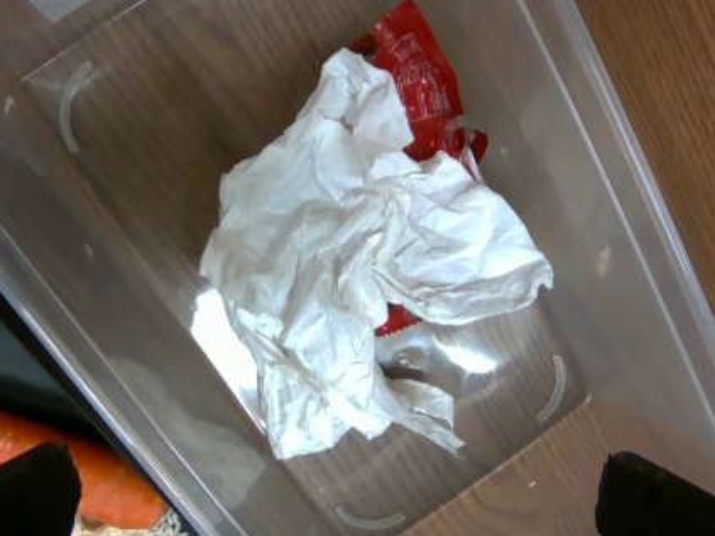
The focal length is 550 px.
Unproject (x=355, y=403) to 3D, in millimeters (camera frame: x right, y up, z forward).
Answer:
(-1, -58, 237)

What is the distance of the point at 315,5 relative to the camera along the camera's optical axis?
24.8cm

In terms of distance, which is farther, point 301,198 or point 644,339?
point 644,339

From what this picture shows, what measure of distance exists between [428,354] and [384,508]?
3.48 inches

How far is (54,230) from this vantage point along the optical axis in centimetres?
23.7

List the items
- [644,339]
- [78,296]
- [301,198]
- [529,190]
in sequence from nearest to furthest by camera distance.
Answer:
[301,198], [78,296], [529,190], [644,339]

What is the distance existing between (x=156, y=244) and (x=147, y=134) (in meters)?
0.049

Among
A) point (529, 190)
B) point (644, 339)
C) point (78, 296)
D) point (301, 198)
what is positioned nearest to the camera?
point (301, 198)

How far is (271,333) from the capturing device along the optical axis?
0.229 meters

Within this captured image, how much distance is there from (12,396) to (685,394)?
29.2cm

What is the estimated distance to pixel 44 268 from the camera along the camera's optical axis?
0.783ft

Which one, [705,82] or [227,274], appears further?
[705,82]

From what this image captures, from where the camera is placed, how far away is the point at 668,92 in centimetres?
29.4

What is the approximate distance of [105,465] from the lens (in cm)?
23.3

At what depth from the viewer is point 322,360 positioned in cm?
22.7

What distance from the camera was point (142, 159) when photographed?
0.241m

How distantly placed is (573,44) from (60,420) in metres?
0.257

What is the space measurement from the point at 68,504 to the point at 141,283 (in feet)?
0.550

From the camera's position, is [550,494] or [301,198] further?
[550,494]

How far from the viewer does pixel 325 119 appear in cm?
20.7

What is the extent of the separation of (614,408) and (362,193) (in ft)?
0.678

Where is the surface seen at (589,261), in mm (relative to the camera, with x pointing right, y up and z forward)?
(121, 4, 290)

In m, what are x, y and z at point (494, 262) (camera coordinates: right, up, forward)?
(0.059, 0.002, 0.240)
